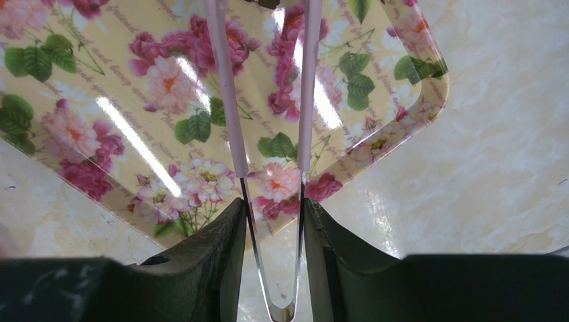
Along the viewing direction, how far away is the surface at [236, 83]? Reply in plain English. Looking through the camera, the surface at [236, 83] is about 0.167 meters away.
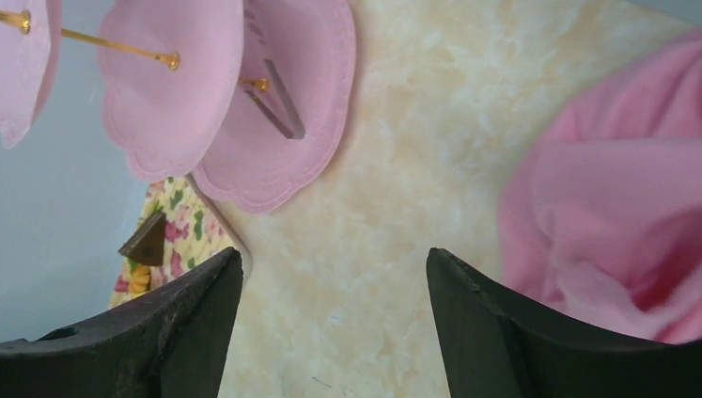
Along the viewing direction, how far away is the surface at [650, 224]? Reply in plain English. Looking through the camera, the surface at [650, 224] is about 0.160 meters away.
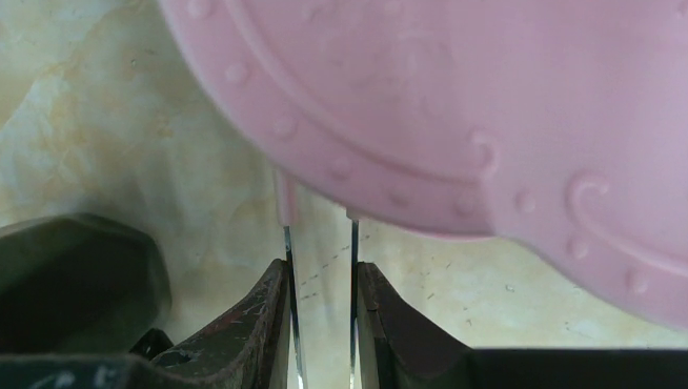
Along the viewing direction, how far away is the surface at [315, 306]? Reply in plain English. Looking through the camera, the surface at [315, 306] is about 0.200 meters away.
